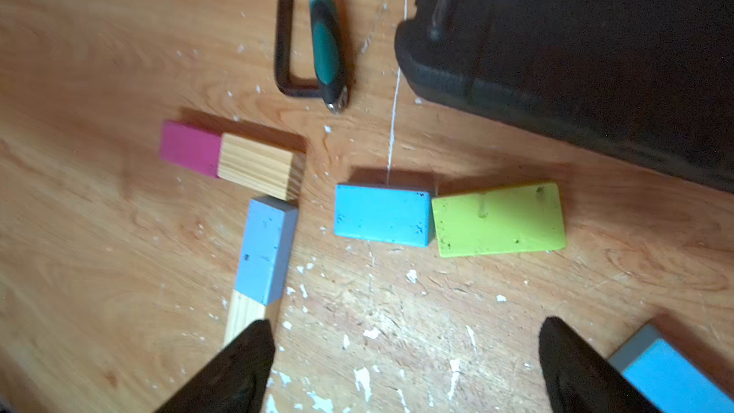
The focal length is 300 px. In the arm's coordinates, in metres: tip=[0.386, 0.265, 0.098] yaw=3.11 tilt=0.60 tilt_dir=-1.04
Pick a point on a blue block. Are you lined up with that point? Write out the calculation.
Blue block: pixel (382, 214)
Spot straight below the gripper: (457, 265)
Offset right in the picture: about -0.040 m
Offset up in the picture: about 0.027 m
Picture right, in the arm's axes = (cos(yaw), sin(yaw)) = (cos(3.11), sin(3.11)) = (-1.000, 0.032)
Picture up, in the arm's axes = (-sin(yaw), cos(yaw)) = (-0.032, -1.000)
Move = offset right * picture right + offset up * picture up = -0.040 * (-1.000, 0.032) + 0.027 * (-0.032, -1.000) = (0.039, -0.028) m
Target = tip + move = (0.386, 0.265) + (0.039, -0.028) = (0.425, 0.237) m
Length of the move = sqrt(0.039^2 + (-0.028)^2) = 0.048 m
Lined up (within 0.02 m)? 0.048 >= 0.02, so no
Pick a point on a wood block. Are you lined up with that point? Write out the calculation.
Wood block: pixel (266, 168)
Spot straight below the gripper: (457, 265)
Offset right in the picture: about -0.123 m
Offset up in the picture: about 0.052 m
Picture right, in the arm's axes = (cos(yaw), sin(yaw)) = (cos(3.11), sin(3.11)) = (-1.000, 0.032)
Picture up, in the arm's axes = (-sin(yaw), cos(yaw)) = (-0.032, -1.000)
Move = offset right * picture right + offset up * picture up = -0.123 * (-1.000, 0.032) + 0.052 * (-0.032, -1.000) = (0.121, -0.056) m
Target = tip + move = (0.386, 0.265) + (0.121, -0.056) = (0.507, 0.209) m
Length of the move = sqrt(0.121^2 + (-0.056)^2) = 0.133 m
Lined up (within 0.02 m)? 0.133 >= 0.02, so no
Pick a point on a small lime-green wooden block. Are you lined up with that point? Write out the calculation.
Small lime-green wooden block: pixel (510, 220)
Spot straight below the gripper: (457, 265)
Offset right in the picture: about 0.029 m
Offset up in the picture: about 0.028 m
Picture right, in the arm's axes = (cos(yaw), sin(yaw)) = (cos(3.11), sin(3.11)) = (-1.000, 0.032)
Picture up, in the arm's axes = (-sin(yaw), cos(yaw)) = (-0.032, -1.000)
Move = offset right * picture right + offset up * picture up = 0.029 * (-1.000, 0.032) + 0.028 * (-0.032, -1.000) = (-0.030, -0.027) m
Target = tip + move = (0.386, 0.265) + (-0.030, -0.027) = (0.356, 0.238) m
Length of the move = sqrt((-0.030)^2 + (-0.027)^2) = 0.040 m
Lined up (within 0.02 m)? 0.040 >= 0.02, so no
